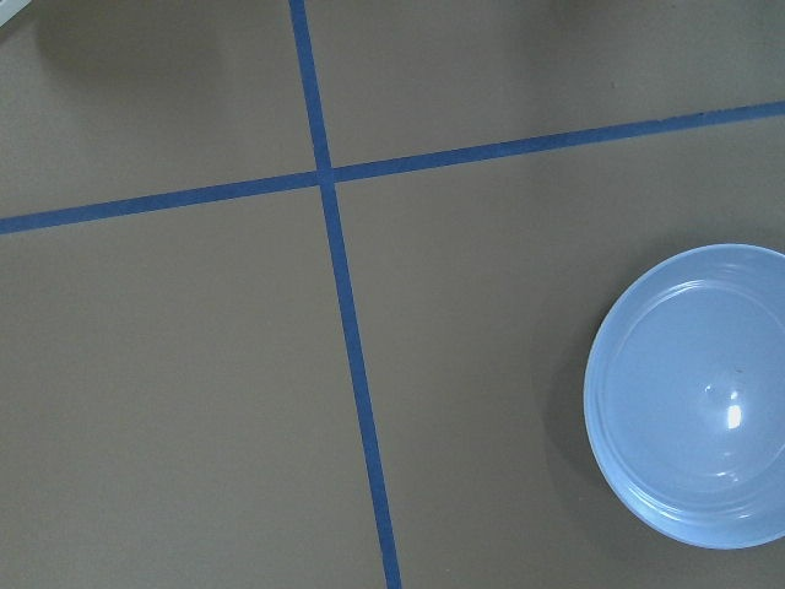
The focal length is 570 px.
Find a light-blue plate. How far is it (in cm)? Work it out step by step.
Location: (685, 385)
Opposite edges: (684, 253), (684, 541)
Apparent span = 541 - 253 = 288 px
True span ≈ 19.4 cm
Distance = focal length * true span / apparent span = 570 * 19.4 / 288 = 38.4 cm
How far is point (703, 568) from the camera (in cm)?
41.1
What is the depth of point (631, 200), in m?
0.402
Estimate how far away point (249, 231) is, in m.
0.380
